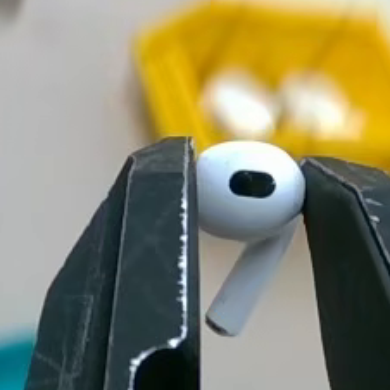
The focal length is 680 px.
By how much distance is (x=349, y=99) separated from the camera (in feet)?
1.53

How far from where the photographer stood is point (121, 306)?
6.3 centimetres

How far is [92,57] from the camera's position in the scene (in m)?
0.41

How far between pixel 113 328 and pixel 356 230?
29 millimetres

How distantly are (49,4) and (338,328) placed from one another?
382mm

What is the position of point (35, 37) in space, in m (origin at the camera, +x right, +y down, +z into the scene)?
(-0.095, -0.094, 0.400)

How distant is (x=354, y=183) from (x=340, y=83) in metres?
0.41

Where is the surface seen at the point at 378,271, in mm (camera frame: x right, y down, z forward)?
(18, 7, 68)

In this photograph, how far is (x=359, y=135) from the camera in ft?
1.24

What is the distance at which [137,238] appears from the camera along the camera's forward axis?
6.9 cm

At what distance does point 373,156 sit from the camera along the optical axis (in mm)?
392

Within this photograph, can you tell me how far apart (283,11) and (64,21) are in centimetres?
13.7

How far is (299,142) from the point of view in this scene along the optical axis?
351 millimetres

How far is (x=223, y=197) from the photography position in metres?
0.10

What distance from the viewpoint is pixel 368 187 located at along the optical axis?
0.08 meters

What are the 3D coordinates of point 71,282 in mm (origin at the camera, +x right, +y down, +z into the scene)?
(-12, 8, 67)
